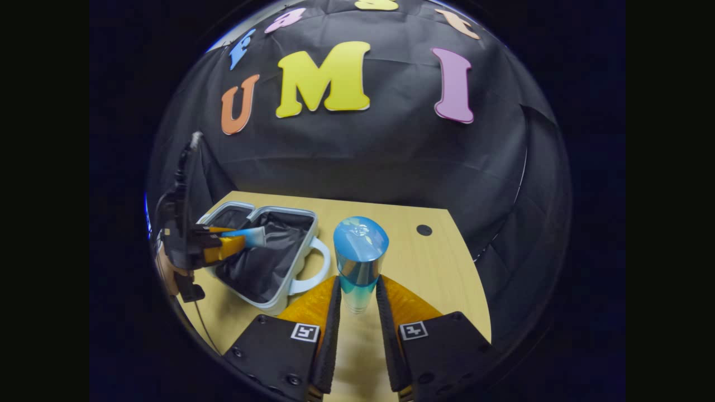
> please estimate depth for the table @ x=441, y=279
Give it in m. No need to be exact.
It's roughly 0.40 m from the lens.
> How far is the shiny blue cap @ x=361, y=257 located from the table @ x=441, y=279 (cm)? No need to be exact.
About 41 cm, straight-line.
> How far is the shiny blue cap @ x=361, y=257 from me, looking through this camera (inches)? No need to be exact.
It's roughly 4 in from the lens.
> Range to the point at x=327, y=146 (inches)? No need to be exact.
I'd estimate 25 in.
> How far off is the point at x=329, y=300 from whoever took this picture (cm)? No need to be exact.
Close to 11 cm.
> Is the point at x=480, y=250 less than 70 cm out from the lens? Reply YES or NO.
NO
